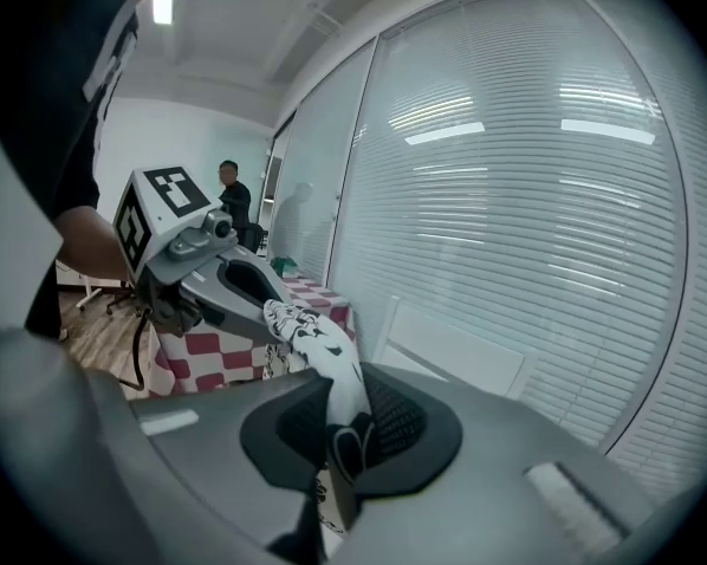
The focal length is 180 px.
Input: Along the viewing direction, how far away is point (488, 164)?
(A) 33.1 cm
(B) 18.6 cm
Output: A
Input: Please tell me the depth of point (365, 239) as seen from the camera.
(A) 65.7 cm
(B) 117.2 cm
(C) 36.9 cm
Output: A
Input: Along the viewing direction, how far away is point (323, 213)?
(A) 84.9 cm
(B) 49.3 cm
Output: A
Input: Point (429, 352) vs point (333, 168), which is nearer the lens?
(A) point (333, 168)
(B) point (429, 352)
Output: B
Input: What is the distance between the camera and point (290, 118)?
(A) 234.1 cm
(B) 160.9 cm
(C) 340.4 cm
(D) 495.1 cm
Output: B
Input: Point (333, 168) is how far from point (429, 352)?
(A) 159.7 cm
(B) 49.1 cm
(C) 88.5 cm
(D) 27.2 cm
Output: C
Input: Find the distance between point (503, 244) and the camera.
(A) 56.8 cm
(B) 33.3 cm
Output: B
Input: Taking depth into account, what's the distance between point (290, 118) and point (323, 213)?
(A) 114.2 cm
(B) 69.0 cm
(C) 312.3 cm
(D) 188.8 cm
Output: D
